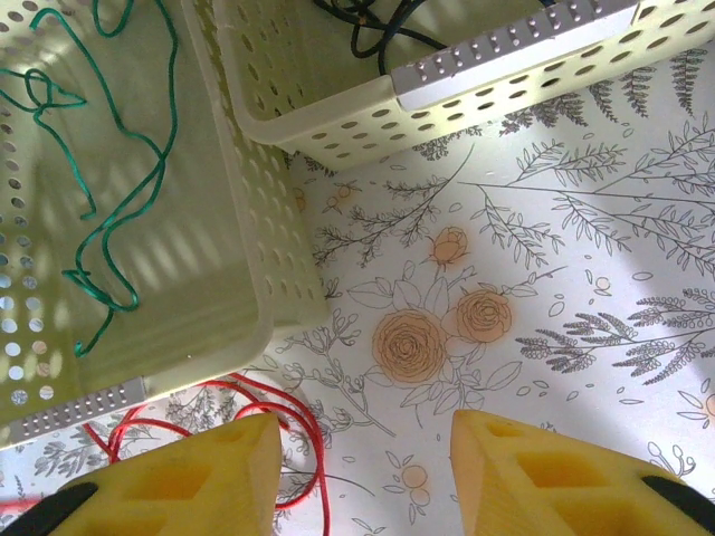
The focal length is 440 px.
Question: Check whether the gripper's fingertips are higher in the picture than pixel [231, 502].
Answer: Yes.

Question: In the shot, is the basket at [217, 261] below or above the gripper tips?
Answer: The basket at [217, 261] appears above the gripper tips in the shot.

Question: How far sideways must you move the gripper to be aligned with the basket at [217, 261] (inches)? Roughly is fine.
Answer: Roughly 3 in left.

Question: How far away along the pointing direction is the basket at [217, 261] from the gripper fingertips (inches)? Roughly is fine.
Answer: 7 in in the pointing direction.

